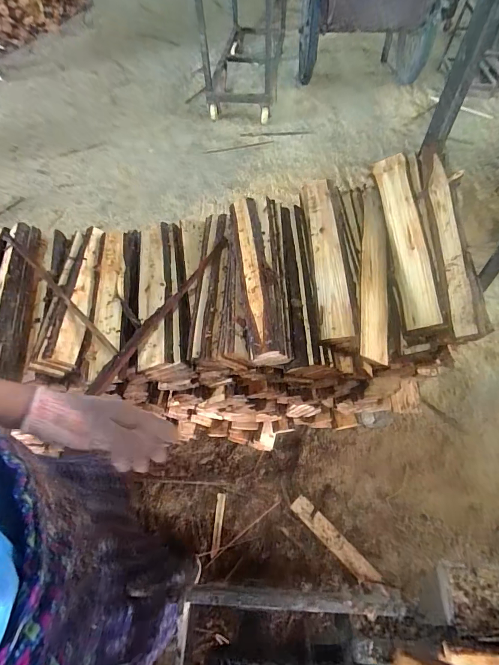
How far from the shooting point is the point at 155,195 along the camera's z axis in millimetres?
2057

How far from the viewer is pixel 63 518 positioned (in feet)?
1.076

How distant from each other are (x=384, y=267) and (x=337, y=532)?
90.5 centimetres

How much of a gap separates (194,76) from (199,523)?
8.433ft

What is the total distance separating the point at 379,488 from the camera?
133.4cm

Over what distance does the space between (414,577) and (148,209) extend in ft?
6.661

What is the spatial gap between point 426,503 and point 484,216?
64.36 inches

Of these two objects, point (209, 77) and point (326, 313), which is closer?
point (326, 313)

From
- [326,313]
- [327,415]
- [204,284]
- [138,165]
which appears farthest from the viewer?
[138,165]

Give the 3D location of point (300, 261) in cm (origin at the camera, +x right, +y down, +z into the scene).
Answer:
(12.5, -17.6, 91.2)

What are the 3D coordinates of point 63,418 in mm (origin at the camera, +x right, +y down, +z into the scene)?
(-207, 96, 409)

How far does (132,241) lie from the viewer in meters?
1.022

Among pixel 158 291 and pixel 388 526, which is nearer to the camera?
pixel 158 291

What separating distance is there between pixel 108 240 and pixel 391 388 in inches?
32.91

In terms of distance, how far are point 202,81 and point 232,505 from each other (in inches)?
96.63

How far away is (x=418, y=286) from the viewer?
2.595 ft

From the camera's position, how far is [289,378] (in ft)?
2.691

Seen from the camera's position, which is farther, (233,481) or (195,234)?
(233,481)

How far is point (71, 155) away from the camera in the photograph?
2054mm

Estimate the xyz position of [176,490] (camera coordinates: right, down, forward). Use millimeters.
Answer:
(-260, 560, 1308)

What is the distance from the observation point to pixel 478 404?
1.489 meters

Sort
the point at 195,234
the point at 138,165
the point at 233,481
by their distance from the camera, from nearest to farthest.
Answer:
the point at 195,234
the point at 233,481
the point at 138,165

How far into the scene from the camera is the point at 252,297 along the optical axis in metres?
0.801
